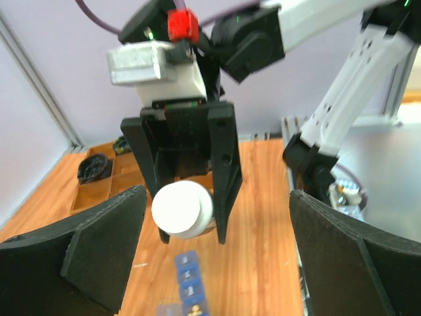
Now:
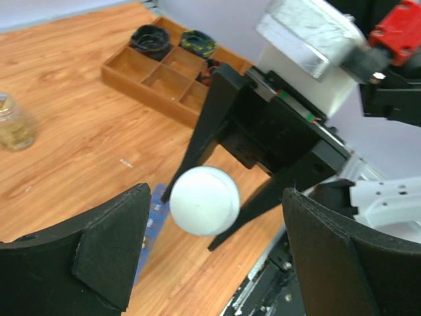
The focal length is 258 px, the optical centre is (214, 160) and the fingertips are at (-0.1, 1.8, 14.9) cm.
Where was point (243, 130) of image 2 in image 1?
[175, 150]
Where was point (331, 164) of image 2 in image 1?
[224, 115]
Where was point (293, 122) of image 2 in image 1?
[188, 115]
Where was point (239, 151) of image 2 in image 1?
[189, 168]
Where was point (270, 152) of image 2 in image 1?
[200, 147]
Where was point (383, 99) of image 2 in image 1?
[235, 65]
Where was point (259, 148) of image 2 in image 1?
[193, 152]
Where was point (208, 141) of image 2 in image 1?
[155, 172]
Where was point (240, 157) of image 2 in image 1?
[193, 171]
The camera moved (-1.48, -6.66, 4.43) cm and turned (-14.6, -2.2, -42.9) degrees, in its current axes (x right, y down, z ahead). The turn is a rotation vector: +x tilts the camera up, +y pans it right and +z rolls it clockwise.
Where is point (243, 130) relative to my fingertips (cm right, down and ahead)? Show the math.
Same point in image 1: (175, 150)
Lens distortion: small
With the camera's turn undone = (175, 150) rotated by (14.6, 2.2, 42.9) degrees = (225, 66)
Parallax in y = 66 - 130 = -64 px
Pixels from centre = 66 - 160 = -94 px
Depth = (focal length * move down - pixels from centre * move ahead) / parallax = (258 * (-6.66) - (-94) * 4.43) / (-64) = (-1718.28 - (-416.42)) / (-64) = -1301.86 / (-64) = 20.3 cm
Right of the camera = (x - centre x) * depth / focal length = (243 - 214) * 20.3 / 258 = 2.3 cm
Down from the camera = (y - centre y) * depth / focal length = (130 - 160) * 20.3 / 258 = -2.4 cm
From the fingertips = (right, down, depth) - fingertips = (2.3, -2.4, 20.3) - (-0.1, 1.8, 14.9) = (2.4, -4.2, 5.4) cm
Would the fingertips close on that exact spot? no
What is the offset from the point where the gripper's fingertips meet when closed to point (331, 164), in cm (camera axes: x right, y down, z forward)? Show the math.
Same point in image 1: (224, 115)
Lens distortion: small
With the camera's turn undone = (224, 115) rotated by (14.6, 2.2, 42.9) degrees = (289, 73)
Parallax in y = 73 - 164 = -91 px
Pixels from centre = 73 - 160 = -87 px
Depth = (focal length * move down - pixels from centre * move ahead) / parallax = (258 * (-6.66) - (-87) * 4.43) / (-91) = (-1718.28 - (-385.41)) / (-91) = -1332.87 / (-91) = 14.6 cm
Right of the camera = (x - centre x) * depth / focal length = (331 - 214) * 14.6 / 258 = 6.6 cm
Down from the camera = (y - centre y) * depth / focal length = (164 - 160) * 14.6 / 258 = 0.2 cm
From the fingertips = (right, down, depth) - fingertips = (6.6, 0.2, 14.6) - (-0.1, 1.8, 14.9) = (6.7, -1.6, -0.3) cm
Would the fingertips close on that exact spot? no
